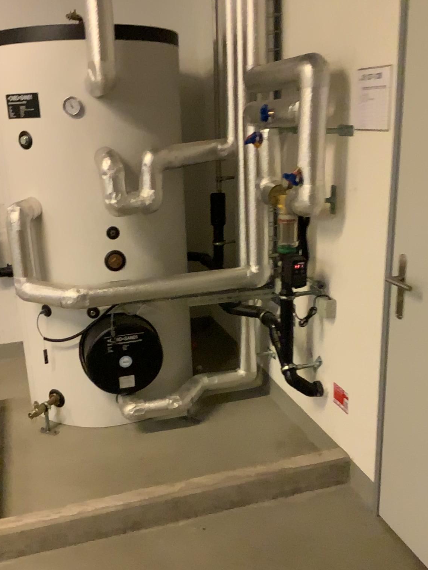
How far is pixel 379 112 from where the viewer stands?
212 centimetres

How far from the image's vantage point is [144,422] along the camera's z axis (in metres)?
3.12

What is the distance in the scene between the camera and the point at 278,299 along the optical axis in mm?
3046

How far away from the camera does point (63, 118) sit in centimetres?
271

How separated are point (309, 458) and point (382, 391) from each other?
0.52 meters

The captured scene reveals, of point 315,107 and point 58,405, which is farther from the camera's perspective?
point 58,405

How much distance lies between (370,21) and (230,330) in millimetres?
2399

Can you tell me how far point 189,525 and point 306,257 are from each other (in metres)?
1.20

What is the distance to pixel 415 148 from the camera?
6.29ft

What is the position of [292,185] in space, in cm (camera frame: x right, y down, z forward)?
(31, -39, 234)

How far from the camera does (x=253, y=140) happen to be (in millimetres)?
2774

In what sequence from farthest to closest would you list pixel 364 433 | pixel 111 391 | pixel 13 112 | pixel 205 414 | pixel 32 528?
pixel 205 414, pixel 111 391, pixel 13 112, pixel 364 433, pixel 32 528

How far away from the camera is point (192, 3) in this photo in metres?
3.78

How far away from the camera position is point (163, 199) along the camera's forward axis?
3.00 metres

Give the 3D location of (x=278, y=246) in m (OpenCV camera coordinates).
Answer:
(0.28, -0.17, 2.62)

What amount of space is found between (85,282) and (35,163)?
61 cm

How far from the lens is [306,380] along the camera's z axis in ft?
9.62

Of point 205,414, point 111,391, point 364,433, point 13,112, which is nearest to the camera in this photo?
point 364,433

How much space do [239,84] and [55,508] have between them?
2045mm

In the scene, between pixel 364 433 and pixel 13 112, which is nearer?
pixel 364 433

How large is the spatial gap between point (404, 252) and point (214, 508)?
1271 mm

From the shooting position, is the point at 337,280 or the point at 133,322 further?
the point at 133,322

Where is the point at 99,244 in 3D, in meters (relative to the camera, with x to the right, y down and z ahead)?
(-0.55, -0.20, 2.86)
